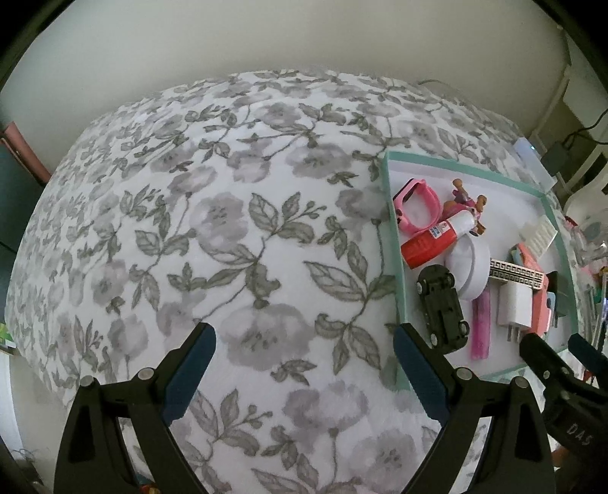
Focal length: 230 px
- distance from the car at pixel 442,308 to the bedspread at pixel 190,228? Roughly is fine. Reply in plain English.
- Taking depth into account, the car at pixel 442,308 and the bedspread at pixel 190,228 are 10 inches apart.
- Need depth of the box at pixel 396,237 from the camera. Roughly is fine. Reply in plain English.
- In this image, the depth of the box at pixel 396,237 is roughly 7 inches.
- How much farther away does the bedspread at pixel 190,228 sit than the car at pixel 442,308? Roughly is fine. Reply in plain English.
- Measured from the camera, the bedspread at pixel 190,228 sits behind the car at pixel 442,308 by 3 inches.
